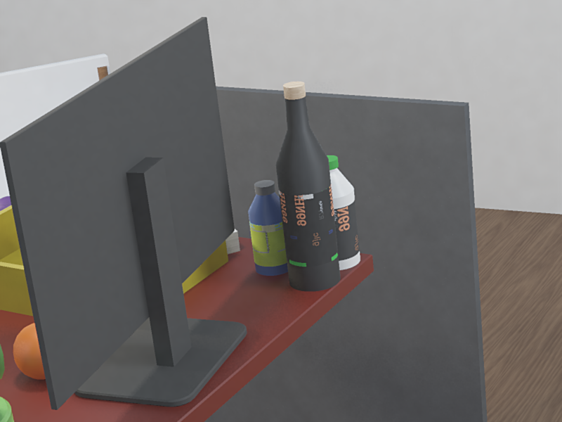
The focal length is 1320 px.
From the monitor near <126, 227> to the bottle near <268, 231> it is thirty-six centimetres.
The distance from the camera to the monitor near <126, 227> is one hundred sixty-four centimetres.
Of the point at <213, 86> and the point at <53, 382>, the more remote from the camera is the point at <213, 86>.
